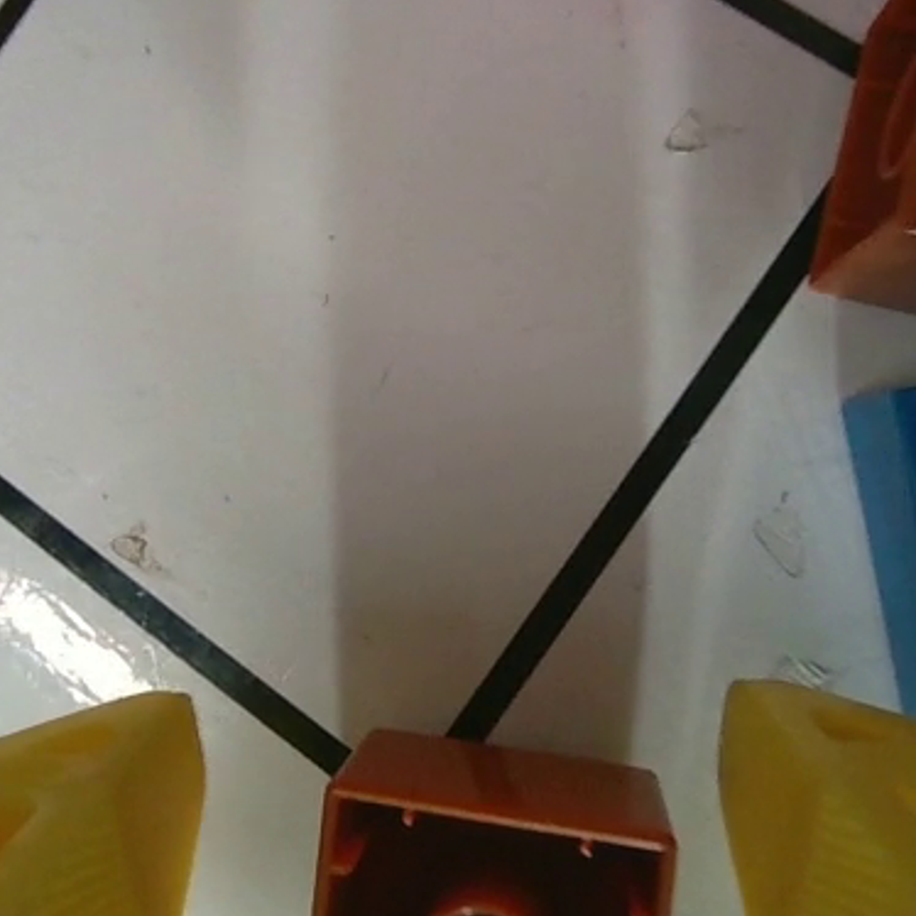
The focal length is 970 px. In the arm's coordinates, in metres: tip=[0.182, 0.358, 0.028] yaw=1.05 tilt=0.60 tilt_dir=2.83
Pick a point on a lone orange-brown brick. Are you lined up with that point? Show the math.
Lone orange-brown brick: at (498, 853)
Going straight down, the gripper lands at: (457, 737)
Offset right in the picture ~ 0.004 m
Offset up in the picture ~ -0.008 m
Picture right, in the arm's axes = (cos(yaw), sin(yaw)) = (cos(1.05), sin(1.05)) = (0.498, 0.867)
Picture up, in the arm's axes = (-sin(yaw), cos(yaw)) = (-0.867, 0.498)
Move = offset right * picture right + offset up * picture up = 0.004 * (0.498, 0.867) + (-0.008) * (-0.867, 0.498) = (0.009, -0.001) m
Target = tip + move = (0.182, 0.358) + (0.009, -0.001) = (0.191, 0.357) m
Length of the move = sqrt(0.009**2 + (-0.001)**2) = 0.009 m
Lined up (within 0.02 m)? 0.009 < 0.02, so yes
